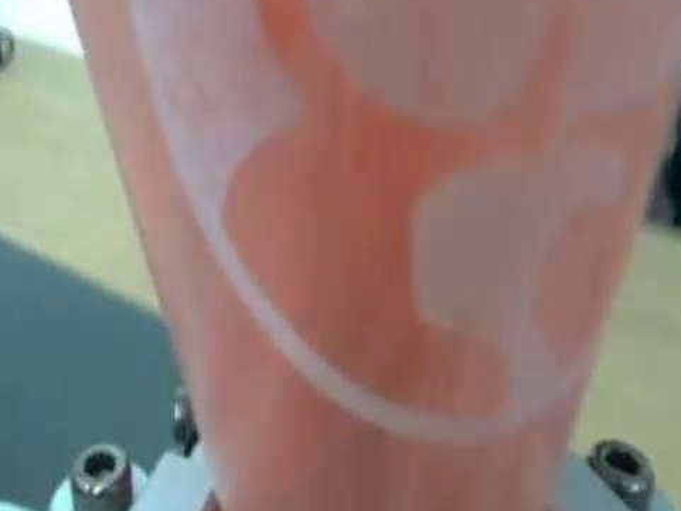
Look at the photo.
Estimate the true distance between the surface at [133, 339] and the surface at [20, 118].
Answer: 9.1 in.
If I'm looking through this camera, how far away is the surface at [0, 210]?
Answer: 16.3 in.
How much is the distance from the surface at [51, 163] to the surface at [94, 244]?
Answer: 3.5 in.
Which object lies further away from the lens, the surface at [37, 159] or the surface at [94, 244]?
Answer: The surface at [37, 159].
depth from camera for the surface at [20, 118]
Answer: 19.7 in.
Which sits in front relative to the camera, the surface at [51, 163] or the surface at [147, 331]?
Answer: The surface at [147, 331].
Work out how far the surface at [133, 339] is from the camera's viewpoint.
Answer: 13.8 in.
